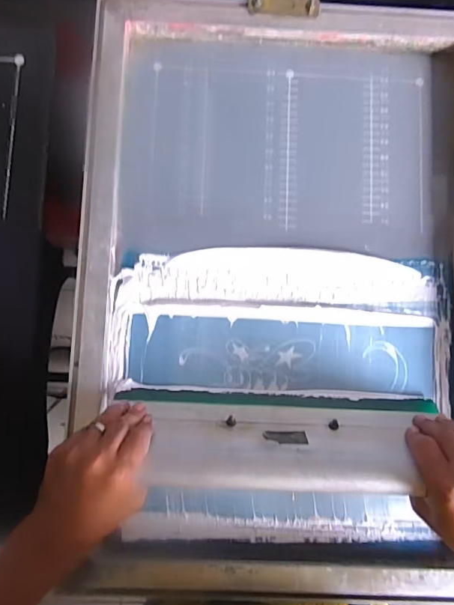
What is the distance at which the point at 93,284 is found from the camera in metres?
0.48

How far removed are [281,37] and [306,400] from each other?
1.390 feet

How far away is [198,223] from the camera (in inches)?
20.54

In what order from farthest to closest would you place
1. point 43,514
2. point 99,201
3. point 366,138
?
point 366,138 → point 99,201 → point 43,514

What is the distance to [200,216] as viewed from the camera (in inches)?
20.62

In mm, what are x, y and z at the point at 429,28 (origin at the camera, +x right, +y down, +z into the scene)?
(238, -318, 555)

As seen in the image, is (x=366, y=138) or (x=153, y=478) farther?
(x=366, y=138)

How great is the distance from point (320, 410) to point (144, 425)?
181 millimetres

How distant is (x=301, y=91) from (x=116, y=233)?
0.28m

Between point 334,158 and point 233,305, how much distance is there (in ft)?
0.70

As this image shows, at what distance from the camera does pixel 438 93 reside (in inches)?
22.20

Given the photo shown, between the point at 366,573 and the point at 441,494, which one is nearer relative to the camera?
the point at 441,494

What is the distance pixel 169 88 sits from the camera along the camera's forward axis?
1.820 ft

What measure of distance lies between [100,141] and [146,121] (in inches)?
2.61

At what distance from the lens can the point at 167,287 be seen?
1.661 ft

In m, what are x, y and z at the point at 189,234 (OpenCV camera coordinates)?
(-0.044, -0.075, 0.519)

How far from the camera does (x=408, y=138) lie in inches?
21.64

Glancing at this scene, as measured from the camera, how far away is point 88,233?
19.22 inches

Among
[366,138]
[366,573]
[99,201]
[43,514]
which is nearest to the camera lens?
[43,514]

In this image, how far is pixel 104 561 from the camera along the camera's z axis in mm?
424

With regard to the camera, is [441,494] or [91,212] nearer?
[441,494]

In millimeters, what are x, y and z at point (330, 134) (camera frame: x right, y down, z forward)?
(122, -196, 547)

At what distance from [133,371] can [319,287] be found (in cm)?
22.9
